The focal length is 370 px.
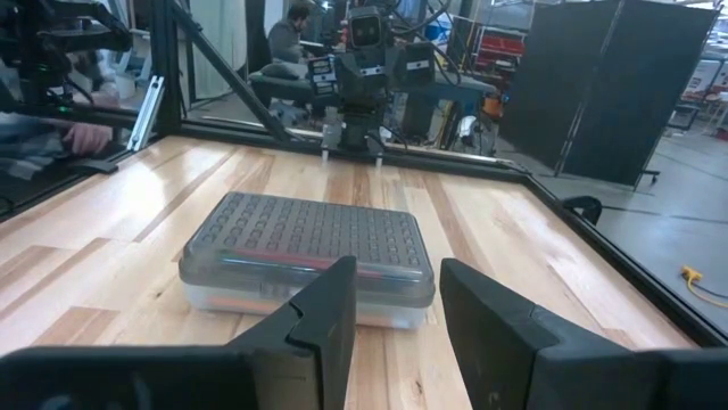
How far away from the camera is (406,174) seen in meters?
0.718

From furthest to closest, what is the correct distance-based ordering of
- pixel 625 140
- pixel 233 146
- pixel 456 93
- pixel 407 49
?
pixel 625 140, pixel 456 93, pixel 233 146, pixel 407 49

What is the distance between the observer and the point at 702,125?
4.703 m

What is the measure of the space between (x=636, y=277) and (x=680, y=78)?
4.190 meters

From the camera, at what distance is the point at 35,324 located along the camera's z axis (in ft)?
0.899

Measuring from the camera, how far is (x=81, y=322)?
28.1cm

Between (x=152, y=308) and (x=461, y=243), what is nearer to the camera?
(x=152, y=308)

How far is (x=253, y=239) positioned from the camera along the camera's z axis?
0.310 meters

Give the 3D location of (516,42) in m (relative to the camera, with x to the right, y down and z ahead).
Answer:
(1.842, -2.015, 4.463)

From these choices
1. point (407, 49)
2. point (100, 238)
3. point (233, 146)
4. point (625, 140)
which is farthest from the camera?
point (625, 140)

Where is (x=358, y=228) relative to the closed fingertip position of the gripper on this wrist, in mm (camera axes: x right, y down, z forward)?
(-17, 0, 246)

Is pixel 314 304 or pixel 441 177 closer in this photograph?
pixel 314 304

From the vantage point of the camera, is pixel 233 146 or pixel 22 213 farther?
pixel 233 146

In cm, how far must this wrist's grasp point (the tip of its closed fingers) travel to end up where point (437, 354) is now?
23.1

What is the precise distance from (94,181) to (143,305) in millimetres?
286

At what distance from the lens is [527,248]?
51.0 cm

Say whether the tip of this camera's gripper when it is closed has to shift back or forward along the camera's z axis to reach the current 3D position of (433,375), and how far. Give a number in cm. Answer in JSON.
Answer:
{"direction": "forward", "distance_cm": 18.2}

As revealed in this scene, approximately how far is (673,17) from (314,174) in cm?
428.0

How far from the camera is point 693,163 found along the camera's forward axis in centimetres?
500.6

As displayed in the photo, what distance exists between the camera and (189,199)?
0.489 m

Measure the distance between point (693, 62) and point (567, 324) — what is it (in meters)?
4.684

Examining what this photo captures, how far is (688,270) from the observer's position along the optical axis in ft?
8.233

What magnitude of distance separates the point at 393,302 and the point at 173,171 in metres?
0.435

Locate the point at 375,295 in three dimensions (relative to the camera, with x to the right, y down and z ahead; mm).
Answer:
(8, 70, 297)

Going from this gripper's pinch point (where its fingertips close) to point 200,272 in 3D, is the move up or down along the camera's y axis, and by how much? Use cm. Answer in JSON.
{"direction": "down", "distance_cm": 3.1}

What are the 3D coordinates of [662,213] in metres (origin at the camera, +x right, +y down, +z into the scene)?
(2.824, 0.045, 3.477)

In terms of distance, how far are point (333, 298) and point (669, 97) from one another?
4.644 m
